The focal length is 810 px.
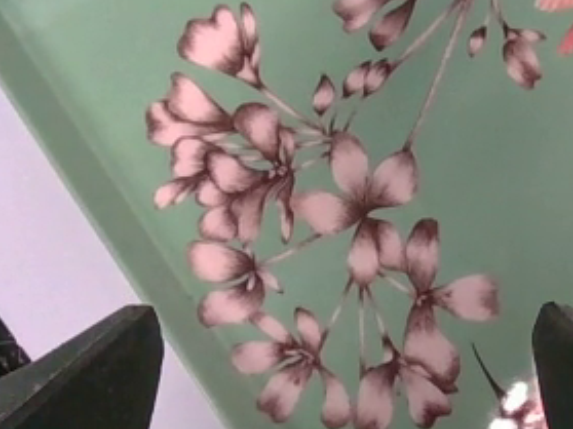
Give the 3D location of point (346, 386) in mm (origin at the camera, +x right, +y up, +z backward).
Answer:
(23, -65, -299)

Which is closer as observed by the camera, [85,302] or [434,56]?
[434,56]

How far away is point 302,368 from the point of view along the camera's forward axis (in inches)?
11.91

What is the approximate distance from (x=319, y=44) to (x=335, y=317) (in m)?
0.104

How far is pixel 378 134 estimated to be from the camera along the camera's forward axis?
0.300 metres

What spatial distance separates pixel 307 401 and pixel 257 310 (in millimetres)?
39

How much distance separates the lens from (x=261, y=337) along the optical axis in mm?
307

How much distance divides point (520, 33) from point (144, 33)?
145 mm

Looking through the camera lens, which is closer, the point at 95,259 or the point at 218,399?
the point at 218,399

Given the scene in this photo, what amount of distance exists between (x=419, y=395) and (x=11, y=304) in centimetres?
16.8

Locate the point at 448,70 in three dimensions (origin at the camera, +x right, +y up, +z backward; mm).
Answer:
(60, 53, -296)

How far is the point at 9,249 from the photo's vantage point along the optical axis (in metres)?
0.334

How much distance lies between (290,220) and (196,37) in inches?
3.18

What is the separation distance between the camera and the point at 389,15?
302 mm

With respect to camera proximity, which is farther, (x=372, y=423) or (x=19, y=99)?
(x=19, y=99)

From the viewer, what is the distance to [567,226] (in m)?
0.284

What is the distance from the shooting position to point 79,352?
0.389 feet

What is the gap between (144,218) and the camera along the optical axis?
1.046 ft

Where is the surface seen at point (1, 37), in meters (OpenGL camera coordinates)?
(-0.113, 0.070, -0.331)

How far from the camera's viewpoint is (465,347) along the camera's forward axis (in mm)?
290

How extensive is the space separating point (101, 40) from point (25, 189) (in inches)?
2.67
